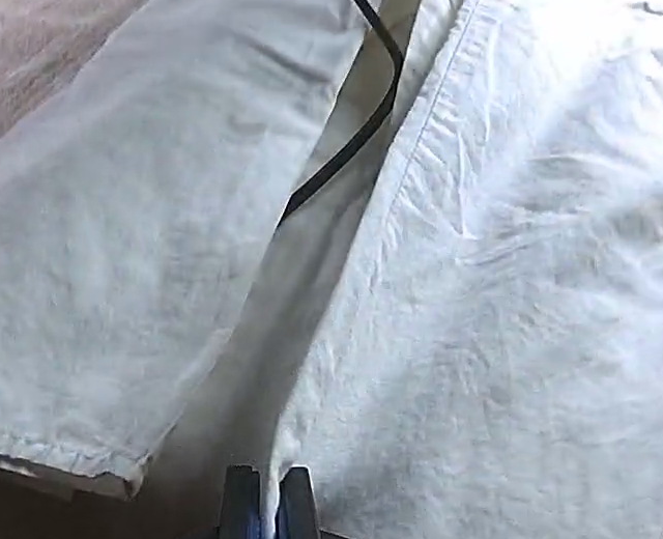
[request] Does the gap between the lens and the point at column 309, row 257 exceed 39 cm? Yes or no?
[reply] No.
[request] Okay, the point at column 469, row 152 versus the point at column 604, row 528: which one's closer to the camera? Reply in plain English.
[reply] Closer: the point at column 604, row 528
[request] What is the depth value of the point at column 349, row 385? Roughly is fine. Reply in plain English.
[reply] Looks like 14 cm.
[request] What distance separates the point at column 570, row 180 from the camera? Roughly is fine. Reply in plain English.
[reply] The depth is 19 cm.
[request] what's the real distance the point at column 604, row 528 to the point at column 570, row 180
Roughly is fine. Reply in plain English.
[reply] ~10 cm
